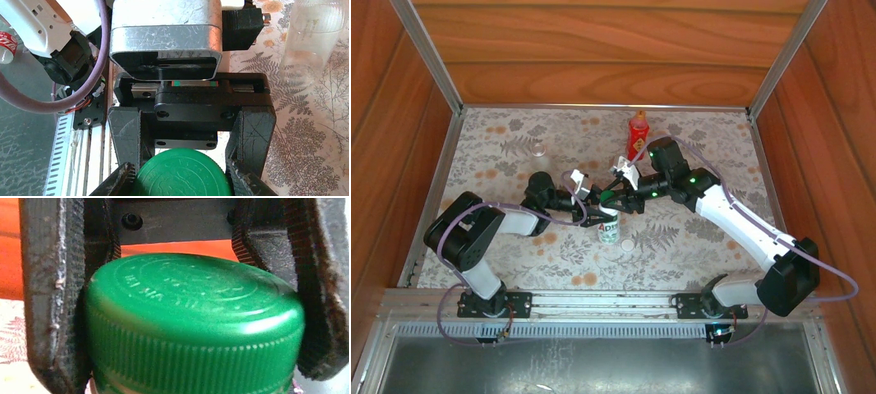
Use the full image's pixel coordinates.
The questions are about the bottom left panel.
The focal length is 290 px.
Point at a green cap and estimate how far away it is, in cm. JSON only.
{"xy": [195, 326], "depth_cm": 4.8}
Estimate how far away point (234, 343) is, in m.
0.048
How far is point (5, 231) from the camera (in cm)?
58.0
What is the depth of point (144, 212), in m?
0.104
